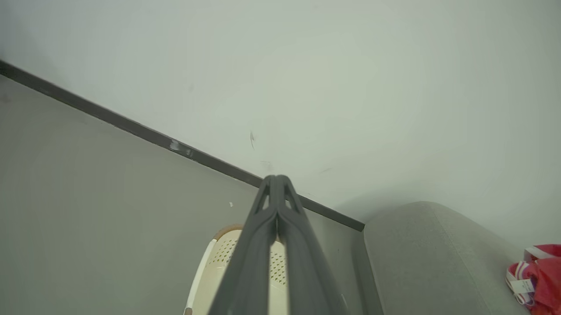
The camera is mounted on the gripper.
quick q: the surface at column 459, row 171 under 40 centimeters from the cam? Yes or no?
No.
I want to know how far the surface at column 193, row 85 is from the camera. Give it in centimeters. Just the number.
55.6
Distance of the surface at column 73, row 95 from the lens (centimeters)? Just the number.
59.1
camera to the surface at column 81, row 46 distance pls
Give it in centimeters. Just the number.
51.1
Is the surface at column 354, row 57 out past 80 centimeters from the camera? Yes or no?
No.
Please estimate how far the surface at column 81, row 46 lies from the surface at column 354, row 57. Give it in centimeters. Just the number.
67.9
